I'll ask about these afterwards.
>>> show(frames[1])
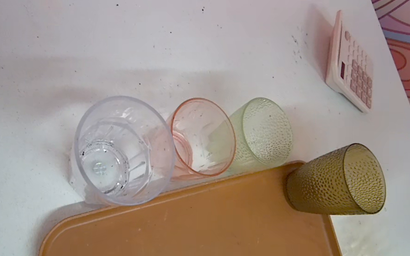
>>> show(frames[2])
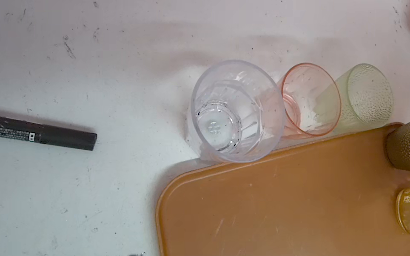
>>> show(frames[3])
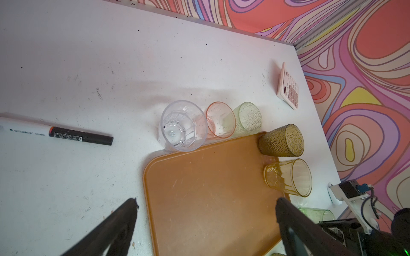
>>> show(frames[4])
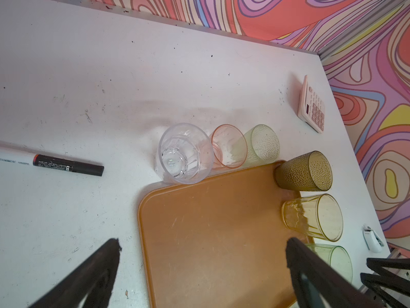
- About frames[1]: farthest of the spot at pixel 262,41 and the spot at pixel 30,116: the spot at pixel 262,41
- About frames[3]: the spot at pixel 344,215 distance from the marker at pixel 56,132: 35.6in
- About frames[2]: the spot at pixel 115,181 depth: 11.7in
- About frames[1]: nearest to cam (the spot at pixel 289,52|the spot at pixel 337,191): the spot at pixel 337,191
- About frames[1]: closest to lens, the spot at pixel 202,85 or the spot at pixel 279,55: the spot at pixel 202,85
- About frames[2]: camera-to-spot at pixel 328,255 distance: 12.7in
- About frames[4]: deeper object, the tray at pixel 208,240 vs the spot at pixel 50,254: the tray at pixel 208,240
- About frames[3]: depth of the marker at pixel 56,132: 8.6in
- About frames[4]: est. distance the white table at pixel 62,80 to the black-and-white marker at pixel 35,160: 5.0in
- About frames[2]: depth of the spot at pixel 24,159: 11.3in
